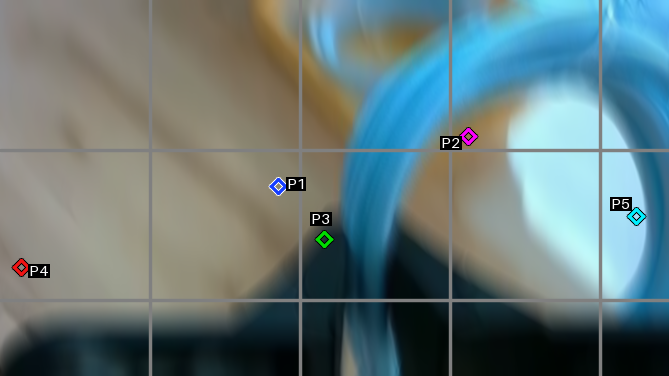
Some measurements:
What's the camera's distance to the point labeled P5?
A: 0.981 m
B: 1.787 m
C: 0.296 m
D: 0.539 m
C: 0.296 m
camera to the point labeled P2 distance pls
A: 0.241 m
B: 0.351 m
A: 0.241 m
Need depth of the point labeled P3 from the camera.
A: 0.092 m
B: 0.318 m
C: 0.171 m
A: 0.092 m
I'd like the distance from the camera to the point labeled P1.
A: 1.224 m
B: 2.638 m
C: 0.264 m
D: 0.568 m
C: 0.264 m
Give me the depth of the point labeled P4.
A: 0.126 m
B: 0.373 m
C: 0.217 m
C: 0.217 m
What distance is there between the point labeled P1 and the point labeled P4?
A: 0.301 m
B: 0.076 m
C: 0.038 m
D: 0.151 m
D: 0.151 m
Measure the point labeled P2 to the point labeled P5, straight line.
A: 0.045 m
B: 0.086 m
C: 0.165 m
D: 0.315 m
C: 0.165 m
